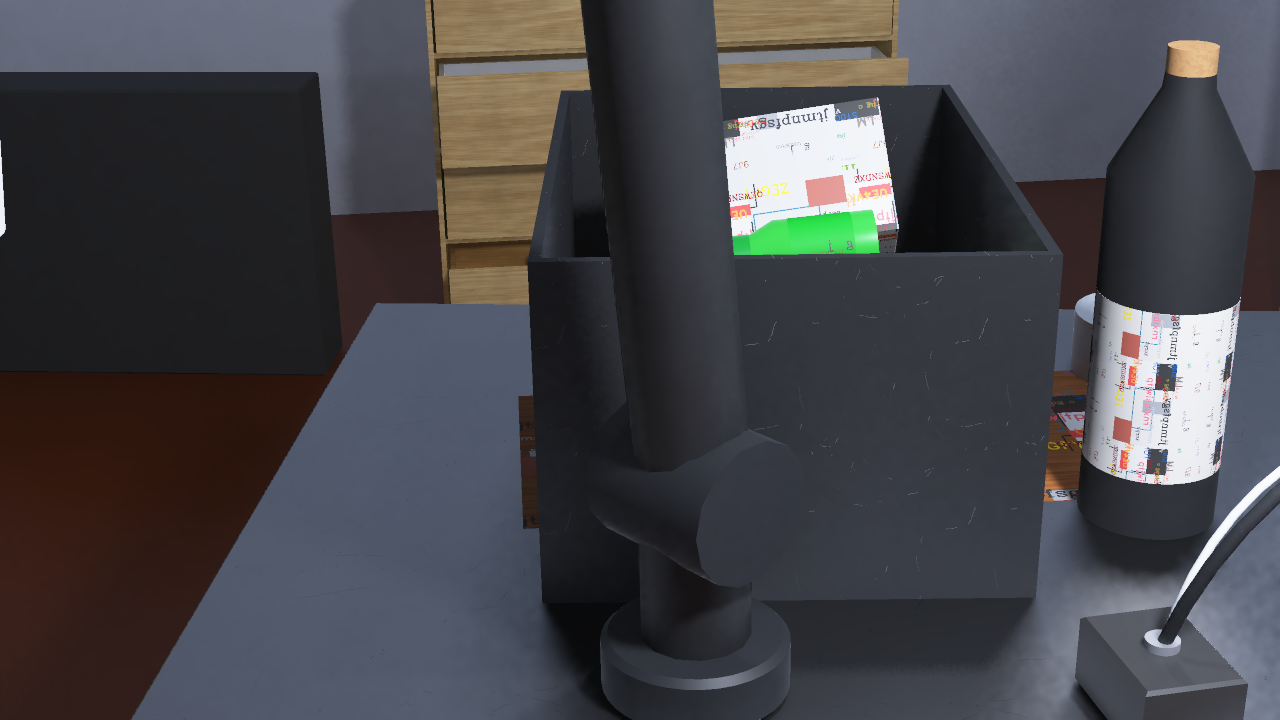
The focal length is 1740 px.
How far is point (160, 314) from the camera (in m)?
3.33
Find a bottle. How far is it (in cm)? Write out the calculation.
Pixel: (1166, 309)
Edge pixels: (1137, 537), (1196, 41)
Size in the image = sqrt((1196 - 1137)**2 + (537 - 41)**2) = 499 px
Actual size ~ 31.6 cm
Distance from the camera = focal length * actual size / size in the image = 1740 * 31.6 / 499 = 110.2 cm
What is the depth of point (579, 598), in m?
1.06
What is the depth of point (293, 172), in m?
3.20
